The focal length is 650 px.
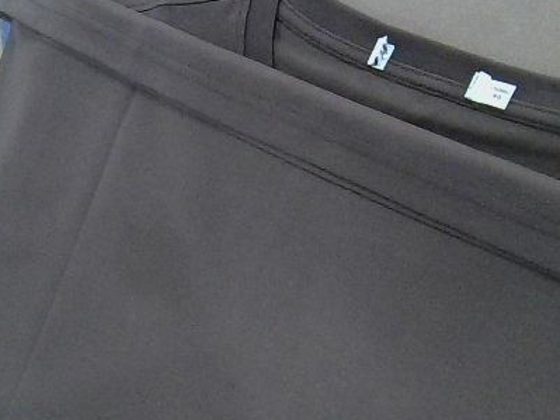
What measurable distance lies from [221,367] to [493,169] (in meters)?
0.165

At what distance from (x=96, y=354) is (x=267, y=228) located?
0.123 m

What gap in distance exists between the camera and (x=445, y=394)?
30.3cm

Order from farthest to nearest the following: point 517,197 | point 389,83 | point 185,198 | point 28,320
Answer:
point 28,320
point 185,198
point 389,83
point 517,197

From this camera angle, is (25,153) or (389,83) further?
(25,153)

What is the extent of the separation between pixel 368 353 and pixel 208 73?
166mm

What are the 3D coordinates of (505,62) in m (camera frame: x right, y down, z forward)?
(0.102, -0.067, 0.306)

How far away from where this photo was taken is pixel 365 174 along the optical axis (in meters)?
0.319

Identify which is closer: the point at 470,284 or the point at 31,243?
the point at 470,284

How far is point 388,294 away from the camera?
31.4 centimetres

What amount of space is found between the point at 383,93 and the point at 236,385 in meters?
0.164

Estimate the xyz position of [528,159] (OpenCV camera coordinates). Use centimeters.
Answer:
(11.1, -2.2, 30.0)

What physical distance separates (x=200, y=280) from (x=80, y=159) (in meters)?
0.101

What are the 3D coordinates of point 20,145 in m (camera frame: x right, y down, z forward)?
(-0.155, -0.039, 0.381)

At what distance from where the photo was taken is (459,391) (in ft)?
0.987

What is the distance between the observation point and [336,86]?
329 mm

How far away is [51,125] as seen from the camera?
1.231ft

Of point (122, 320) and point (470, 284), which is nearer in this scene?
point (470, 284)

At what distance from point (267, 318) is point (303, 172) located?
77 mm

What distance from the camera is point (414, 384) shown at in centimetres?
30.7

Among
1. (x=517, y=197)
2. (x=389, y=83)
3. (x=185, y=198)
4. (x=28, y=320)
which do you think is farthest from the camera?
(x=28, y=320)

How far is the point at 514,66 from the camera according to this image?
0.304m

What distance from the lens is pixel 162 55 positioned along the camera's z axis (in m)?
0.355
